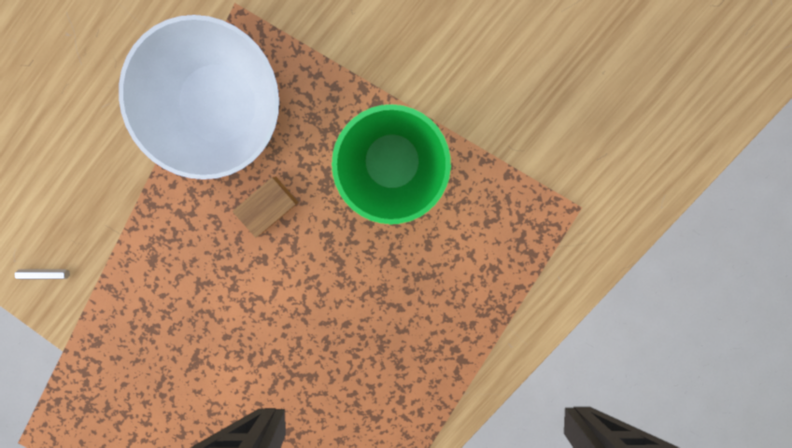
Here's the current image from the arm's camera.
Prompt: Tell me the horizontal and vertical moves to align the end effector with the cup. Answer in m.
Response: left 0.007 m / up 0.070 m

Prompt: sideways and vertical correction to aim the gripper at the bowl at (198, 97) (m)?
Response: left 0.157 m / up 0.122 m

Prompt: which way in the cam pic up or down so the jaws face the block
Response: up

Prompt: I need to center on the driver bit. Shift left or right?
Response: left

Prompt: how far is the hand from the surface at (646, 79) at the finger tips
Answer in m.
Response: approx. 0.356 m

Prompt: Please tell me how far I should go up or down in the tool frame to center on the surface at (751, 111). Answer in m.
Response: up 0.112 m

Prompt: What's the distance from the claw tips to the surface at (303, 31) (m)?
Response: approx. 0.327 m

